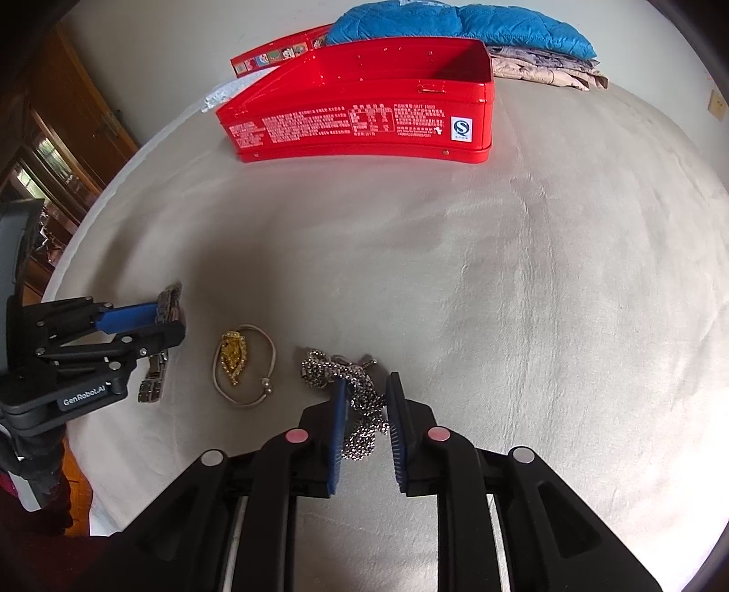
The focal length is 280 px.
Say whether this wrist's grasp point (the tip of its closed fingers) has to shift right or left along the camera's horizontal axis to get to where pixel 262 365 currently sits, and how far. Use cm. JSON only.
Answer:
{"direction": "left", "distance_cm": 5.6}

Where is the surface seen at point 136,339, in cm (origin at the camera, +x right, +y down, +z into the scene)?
(-13.6, 1.8, 12.6)

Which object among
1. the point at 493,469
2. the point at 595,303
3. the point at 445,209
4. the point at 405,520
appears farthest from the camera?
the point at 445,209

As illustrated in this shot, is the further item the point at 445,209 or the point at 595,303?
the point at 445,209

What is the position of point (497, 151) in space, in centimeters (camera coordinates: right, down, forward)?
(11.0, -13.0, 18.4)

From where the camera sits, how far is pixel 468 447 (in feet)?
0.229

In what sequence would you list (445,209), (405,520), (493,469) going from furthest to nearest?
1. (445,209)
2. (405,520)
3. (493,469)

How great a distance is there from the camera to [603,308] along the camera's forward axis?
11.5 centimetres

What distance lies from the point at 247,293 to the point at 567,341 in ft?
0.609

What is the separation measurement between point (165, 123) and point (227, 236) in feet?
4.477

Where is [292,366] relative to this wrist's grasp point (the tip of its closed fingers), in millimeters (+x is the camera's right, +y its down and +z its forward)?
(-38, -7, 9)

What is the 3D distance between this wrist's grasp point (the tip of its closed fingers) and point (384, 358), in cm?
1.6

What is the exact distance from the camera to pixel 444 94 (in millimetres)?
138

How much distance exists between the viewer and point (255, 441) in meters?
0.123

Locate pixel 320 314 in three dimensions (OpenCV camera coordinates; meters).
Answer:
(-0.023, 0.003, 0.148)

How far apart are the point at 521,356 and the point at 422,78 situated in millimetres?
387

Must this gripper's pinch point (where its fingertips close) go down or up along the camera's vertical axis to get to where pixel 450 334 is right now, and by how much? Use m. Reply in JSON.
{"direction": "up", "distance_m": 0.025}

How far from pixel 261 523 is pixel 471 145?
23.0 centimetres

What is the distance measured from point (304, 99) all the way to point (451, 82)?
4.37 inches

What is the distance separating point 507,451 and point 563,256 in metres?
0.115

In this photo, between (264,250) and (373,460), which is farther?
(264,250)

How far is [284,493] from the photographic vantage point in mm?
54

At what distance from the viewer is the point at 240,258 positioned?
0.592ft

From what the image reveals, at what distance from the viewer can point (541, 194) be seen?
6.18 inches

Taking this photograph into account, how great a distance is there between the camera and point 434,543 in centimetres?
8.8

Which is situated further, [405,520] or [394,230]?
[394,230]

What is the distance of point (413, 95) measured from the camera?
0.147 metres
